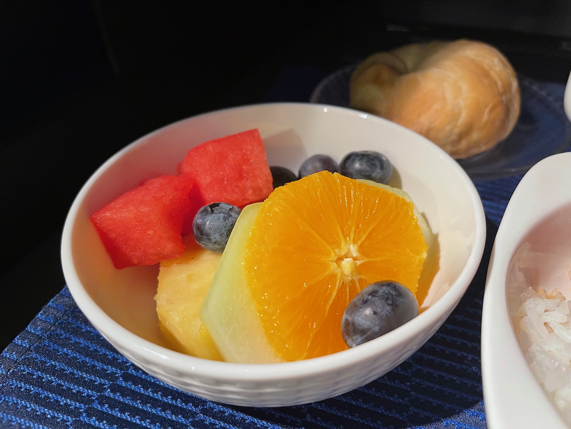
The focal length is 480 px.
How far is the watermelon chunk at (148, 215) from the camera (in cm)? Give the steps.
Endpoints: (92, 215), (187, 215)
Real span ≈ 2.9 cm
Apparent span = 187 − 92 = 95 px
Distance from the camera = focal length × real span ÷ apparent span = 480 × 2.9 ÷ 95 = 14.7 cm
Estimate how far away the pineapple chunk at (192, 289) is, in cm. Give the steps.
Endpoints: (191, 234), (193, 356)
Real span ≈ 3.3 cm
Apparent span = √((193 − 191)² + (356 − 234)²) = 122 px
Distance from the camera = focal length × real span ÷ apparent span = 480 × 3.3 ÷ 122 = 13.0 cm
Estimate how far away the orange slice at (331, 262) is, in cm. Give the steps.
Endpoints: (325, 171), (325, 355)
Real span ≈ 4.7 cm
Apparent span = 355 − 171 = 184 px
Distance from the camera = focal length × real span ÷ apparent span = 480 × 4.7 ÷ 184 = 12.3 cm
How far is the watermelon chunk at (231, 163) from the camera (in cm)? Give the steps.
Endpoints: (179, 173), (265, 150)
Real span ≈ 2.9 cm
Apparent span = √((265 − 179)² + (173 − 150)²) = 89 px
Distance from the camera = focal length × real span ÷ apparent span = 480 × 2.9 ÷ 89 = 15.6 cm
